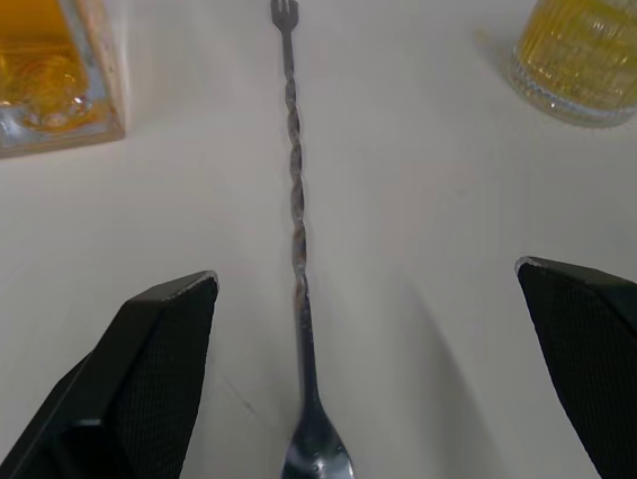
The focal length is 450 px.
- the long spoon near <299, 239> camera depth: 16.2 cm
- the surface at <16, 162> camera depth: 17.8 cm
- the surface at <108, 337> camera depth: 6.9 cm
- the surface at <254, 230> camera depth: 16.3 cm
- the surface at <277, 432> camera depth: 12.3 cm
- the surface at <626, 117> camera depth: 21.1 cm
- the surface at <606, 358> vs the surface at <277, 407> farther: the surface at <277, 407>
- Euclidean distance the surface at <108, 337> to the surface at <16, 162>: 14.7 cm
